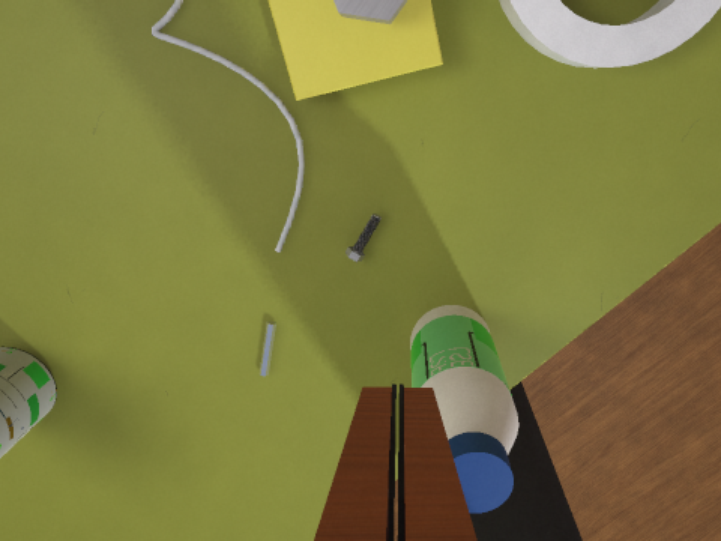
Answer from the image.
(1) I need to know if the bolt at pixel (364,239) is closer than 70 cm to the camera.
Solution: Yes.
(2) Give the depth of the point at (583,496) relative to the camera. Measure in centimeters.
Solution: 140 cm.
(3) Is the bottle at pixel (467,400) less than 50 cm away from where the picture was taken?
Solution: Yes.
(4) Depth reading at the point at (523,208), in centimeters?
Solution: 30 cm.
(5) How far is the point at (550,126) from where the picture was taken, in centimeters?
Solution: 29 cm.
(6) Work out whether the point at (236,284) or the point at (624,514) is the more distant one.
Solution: The point at (624,514).
